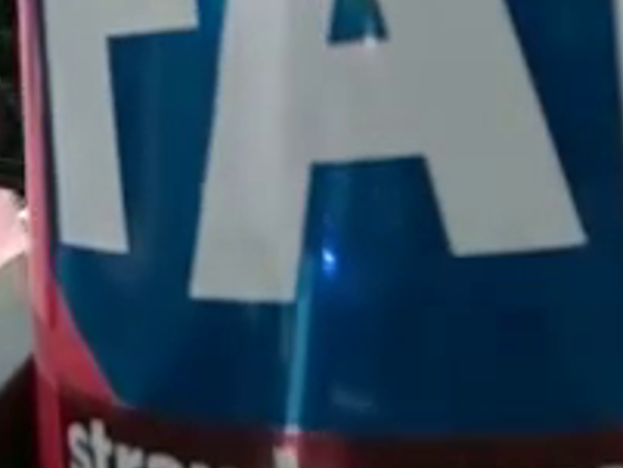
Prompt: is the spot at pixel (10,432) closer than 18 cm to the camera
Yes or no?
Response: yes

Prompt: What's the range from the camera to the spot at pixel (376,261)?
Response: 0.058 m

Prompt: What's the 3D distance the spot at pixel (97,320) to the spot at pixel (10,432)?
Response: 0.022 m

